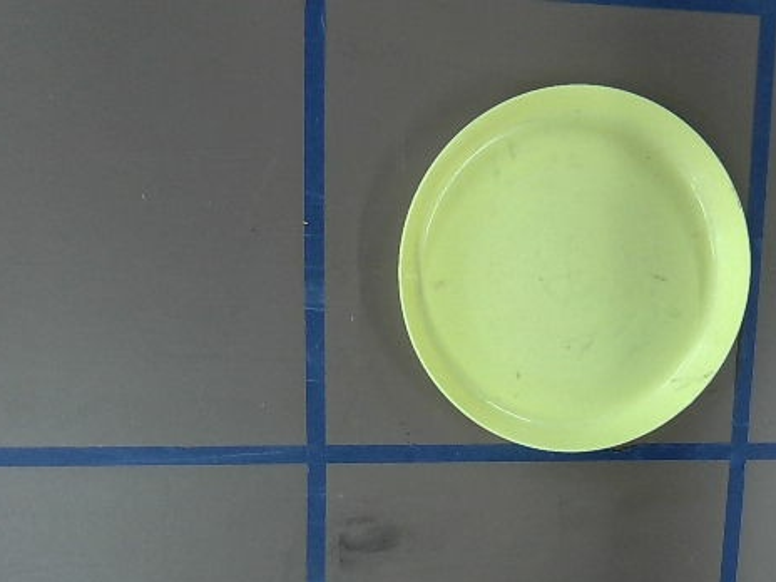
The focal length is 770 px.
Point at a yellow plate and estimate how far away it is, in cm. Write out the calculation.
Location: (576, 243)
Endpoints: (573, 86), (573, 450)
Size in the image = 450 − 86 = 364 px
Physical size ≈ 18.6 cm
Depth = focal length × physical size / size in the image = 770 × 18.6 / 364 = 39.3 cm
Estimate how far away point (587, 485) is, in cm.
43.4
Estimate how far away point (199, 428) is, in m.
0.402
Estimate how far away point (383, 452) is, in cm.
41.6
